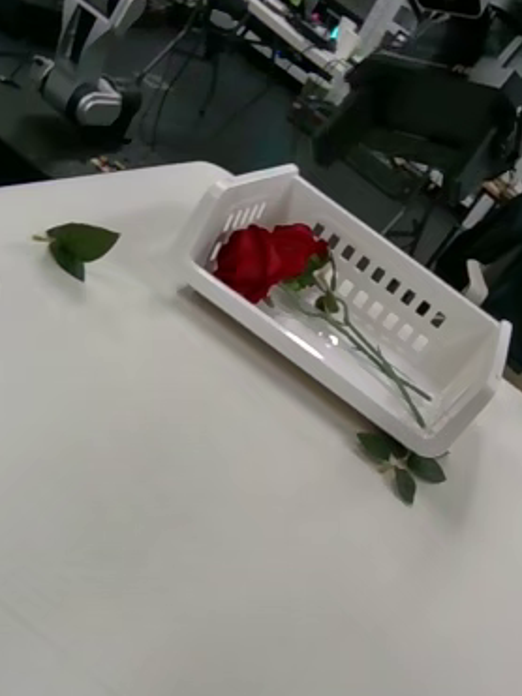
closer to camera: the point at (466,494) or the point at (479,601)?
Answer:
The point at (479,601).
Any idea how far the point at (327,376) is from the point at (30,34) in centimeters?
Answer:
Approx. 355.7 cm.
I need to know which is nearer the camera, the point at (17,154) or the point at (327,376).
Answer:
The point at (327,376).
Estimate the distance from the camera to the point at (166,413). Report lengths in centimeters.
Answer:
Approx. 63.8 cm.
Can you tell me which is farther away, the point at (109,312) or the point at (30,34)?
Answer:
The point at (30,34).
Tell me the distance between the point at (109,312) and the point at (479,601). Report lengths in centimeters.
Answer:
Approx. 44.1 cm.
